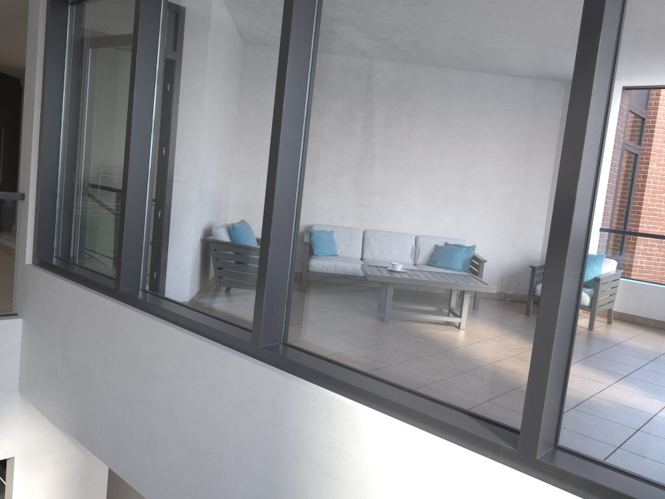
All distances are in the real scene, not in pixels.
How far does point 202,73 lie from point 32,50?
6.08ft

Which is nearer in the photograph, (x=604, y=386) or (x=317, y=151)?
(x=604, y=386)

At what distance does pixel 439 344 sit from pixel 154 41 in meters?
2.37

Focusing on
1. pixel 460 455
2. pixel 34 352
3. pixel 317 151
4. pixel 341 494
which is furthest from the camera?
pixel 34 352

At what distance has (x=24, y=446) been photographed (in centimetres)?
432

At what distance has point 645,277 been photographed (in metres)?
1.59

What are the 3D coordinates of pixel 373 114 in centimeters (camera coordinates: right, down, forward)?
(16, -52, 223)

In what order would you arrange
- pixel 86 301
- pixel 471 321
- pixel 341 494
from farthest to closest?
pixel 86 301, pixel 341 494, pixel 471 321

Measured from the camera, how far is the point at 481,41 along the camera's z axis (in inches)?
75.6

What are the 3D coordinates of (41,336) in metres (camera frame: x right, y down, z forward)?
(-2.00, 0.59, 3.95)

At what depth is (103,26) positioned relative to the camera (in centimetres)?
369

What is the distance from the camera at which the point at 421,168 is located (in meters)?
2.08

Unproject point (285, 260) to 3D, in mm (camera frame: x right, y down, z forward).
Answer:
(-206, 50, 2522)

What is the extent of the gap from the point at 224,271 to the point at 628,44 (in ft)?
6.45

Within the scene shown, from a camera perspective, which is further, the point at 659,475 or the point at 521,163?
the point at 521,163

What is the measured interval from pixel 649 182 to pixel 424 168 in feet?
2.42

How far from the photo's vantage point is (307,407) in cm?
223

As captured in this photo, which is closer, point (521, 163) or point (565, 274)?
point (565, 274)

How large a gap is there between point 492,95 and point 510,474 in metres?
1.18

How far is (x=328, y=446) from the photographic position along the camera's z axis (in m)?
2.16

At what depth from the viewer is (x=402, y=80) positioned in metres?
2.13

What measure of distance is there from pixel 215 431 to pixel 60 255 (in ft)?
7.24

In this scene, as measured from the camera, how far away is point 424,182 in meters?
2.07
